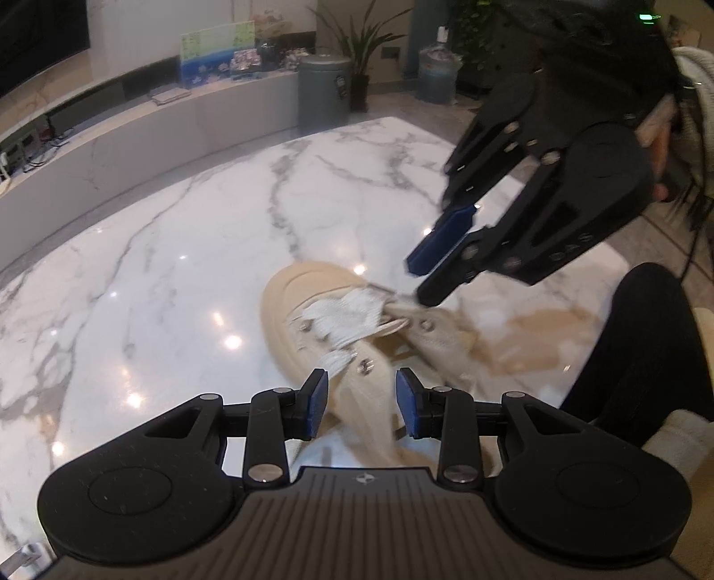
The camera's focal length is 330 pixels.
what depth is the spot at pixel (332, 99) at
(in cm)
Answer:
129.7 cm
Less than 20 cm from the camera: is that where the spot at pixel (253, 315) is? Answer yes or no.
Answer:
no
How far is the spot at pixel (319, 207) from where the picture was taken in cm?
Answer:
42.4 cm
